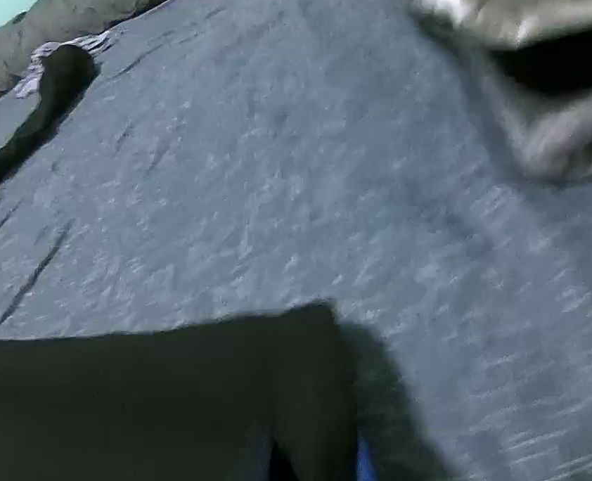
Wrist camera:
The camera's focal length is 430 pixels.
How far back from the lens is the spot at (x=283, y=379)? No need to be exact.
157 mm.
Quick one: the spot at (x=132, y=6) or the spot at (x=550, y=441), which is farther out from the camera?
The spot at (x=132, y=6).
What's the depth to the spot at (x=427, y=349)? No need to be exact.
161 mm.
